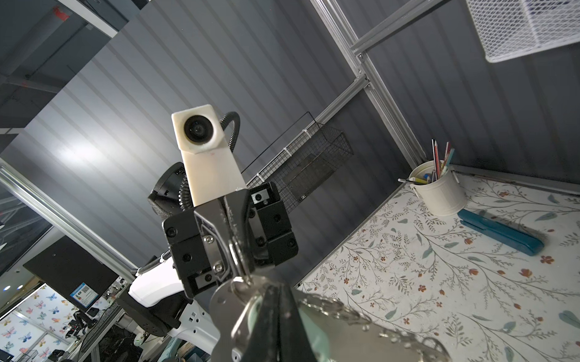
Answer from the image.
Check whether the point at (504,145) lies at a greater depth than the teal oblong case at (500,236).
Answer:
yes
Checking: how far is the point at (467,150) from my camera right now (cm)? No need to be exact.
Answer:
65 cm or so.
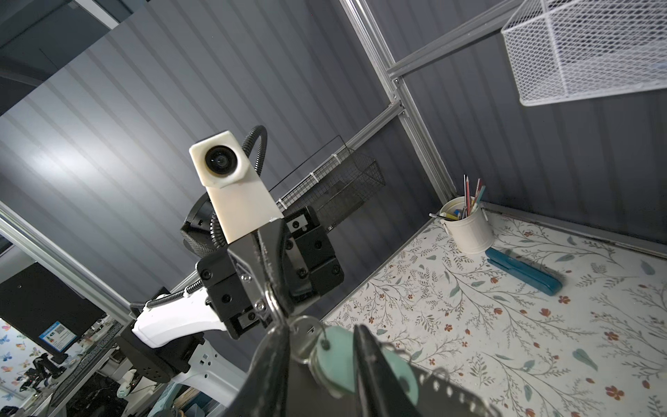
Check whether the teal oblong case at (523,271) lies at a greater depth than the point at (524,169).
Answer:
no
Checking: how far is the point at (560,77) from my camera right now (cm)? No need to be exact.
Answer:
29 cm or so.
